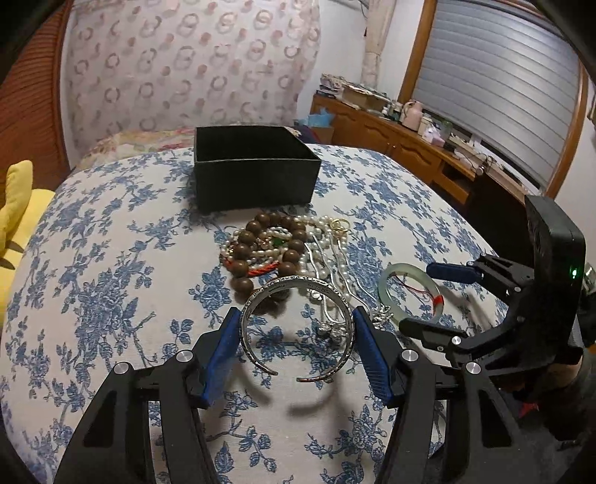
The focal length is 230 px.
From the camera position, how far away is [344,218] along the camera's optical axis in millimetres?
258

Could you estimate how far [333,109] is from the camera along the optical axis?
1.774 meters

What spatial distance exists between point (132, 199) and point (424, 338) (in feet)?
1.054

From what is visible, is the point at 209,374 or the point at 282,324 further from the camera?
the point at 282,324

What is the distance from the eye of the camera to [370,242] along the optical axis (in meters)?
0.237

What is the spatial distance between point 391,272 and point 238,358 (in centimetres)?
15.9

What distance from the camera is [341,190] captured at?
30.7 centimetres

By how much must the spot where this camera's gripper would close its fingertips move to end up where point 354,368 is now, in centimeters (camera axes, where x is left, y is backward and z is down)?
(-3.9, -0.8, 4.4)

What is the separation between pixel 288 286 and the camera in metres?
0.125

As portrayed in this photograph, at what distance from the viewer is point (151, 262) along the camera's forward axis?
16.4 cm

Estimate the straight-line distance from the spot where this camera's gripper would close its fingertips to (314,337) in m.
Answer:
0.033

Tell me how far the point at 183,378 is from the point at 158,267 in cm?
13.1

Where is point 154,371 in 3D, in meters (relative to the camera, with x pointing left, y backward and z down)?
(0.053, -0.064, 0.043)

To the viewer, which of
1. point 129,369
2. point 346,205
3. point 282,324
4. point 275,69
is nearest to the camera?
point 129,369

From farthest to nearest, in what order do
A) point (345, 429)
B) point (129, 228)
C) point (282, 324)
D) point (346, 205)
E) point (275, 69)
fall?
1. point (275, 69)
2. point (346, 205)
3. point (129, 228)
4. point (282, 324)
5. point (345, 429)

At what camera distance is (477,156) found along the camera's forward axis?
1135 millimetres

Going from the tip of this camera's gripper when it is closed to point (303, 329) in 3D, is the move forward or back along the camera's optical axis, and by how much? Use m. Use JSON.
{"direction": "forward", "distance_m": 0.023}

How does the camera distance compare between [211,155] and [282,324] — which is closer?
[282,324]

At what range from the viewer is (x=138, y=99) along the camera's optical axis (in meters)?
1.233

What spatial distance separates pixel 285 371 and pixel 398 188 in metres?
0.353

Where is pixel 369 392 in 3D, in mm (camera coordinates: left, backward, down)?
(-48, -127, 93)

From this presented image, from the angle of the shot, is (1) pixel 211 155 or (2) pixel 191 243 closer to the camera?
(2) pixel 191 243

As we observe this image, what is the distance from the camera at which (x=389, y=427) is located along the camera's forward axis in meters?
0.109

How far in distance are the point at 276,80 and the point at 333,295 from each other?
7.408 feet

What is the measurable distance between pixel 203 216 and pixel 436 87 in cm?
210.4

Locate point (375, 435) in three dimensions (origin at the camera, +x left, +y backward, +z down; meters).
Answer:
(-0.049, -0.105, 0.115)

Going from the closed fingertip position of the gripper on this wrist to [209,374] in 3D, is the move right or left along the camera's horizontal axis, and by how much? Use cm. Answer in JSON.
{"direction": "left", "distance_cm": 3.0}
